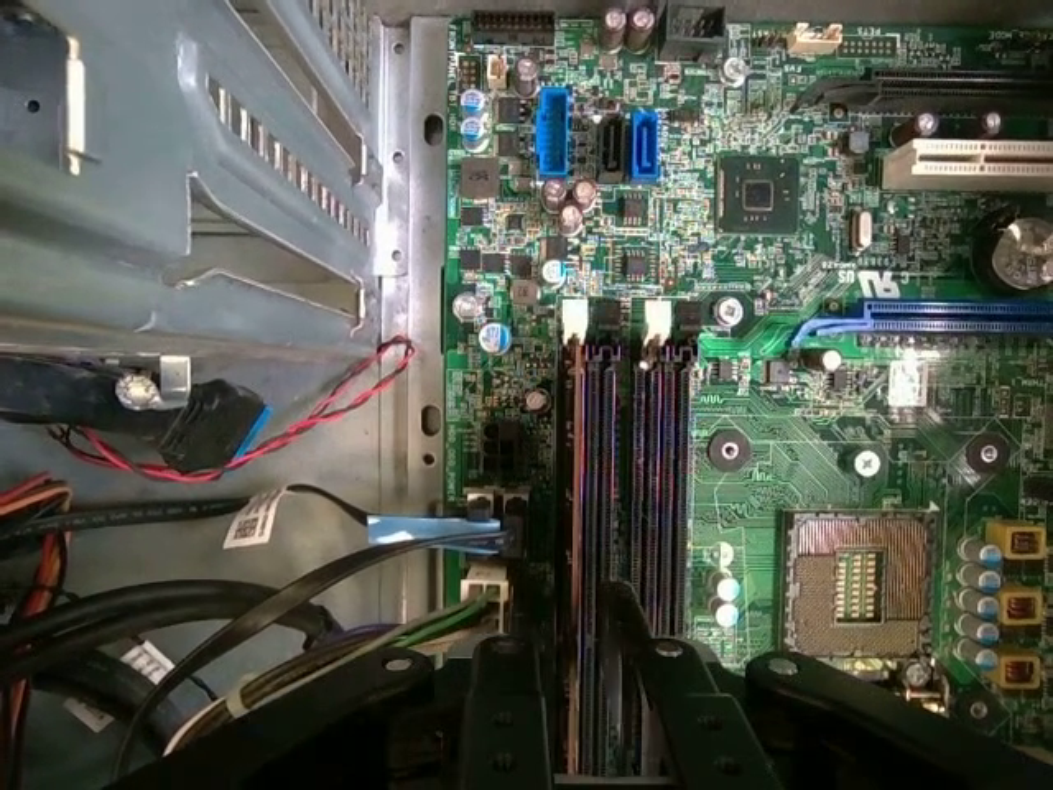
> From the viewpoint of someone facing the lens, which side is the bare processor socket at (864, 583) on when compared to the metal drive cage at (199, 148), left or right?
left
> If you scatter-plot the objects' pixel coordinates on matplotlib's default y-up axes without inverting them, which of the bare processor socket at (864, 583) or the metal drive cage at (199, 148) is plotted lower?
the metal drive cage
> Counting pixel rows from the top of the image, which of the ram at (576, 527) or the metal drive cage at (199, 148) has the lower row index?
the metal drive cage
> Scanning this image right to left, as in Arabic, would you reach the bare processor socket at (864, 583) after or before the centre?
before
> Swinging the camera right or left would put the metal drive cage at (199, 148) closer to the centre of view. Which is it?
left
